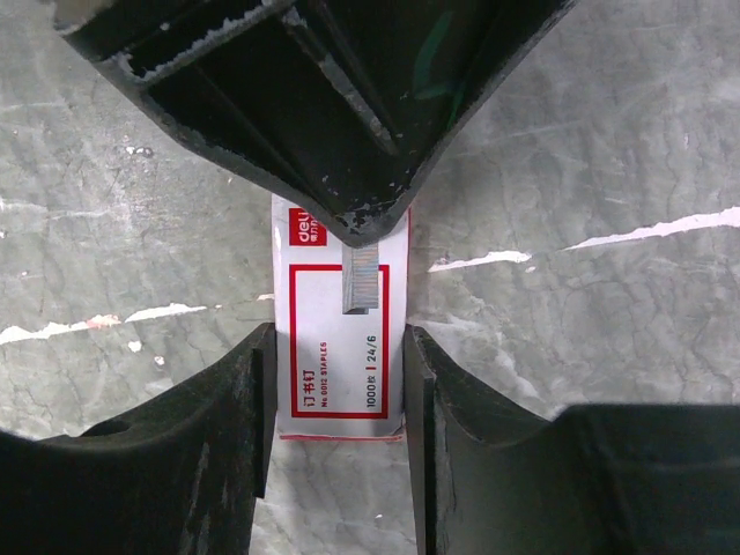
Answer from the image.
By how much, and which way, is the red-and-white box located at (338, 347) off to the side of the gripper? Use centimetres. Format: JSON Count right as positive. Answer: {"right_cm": -0.1}
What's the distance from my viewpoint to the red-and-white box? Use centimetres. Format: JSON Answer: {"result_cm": 13.9}
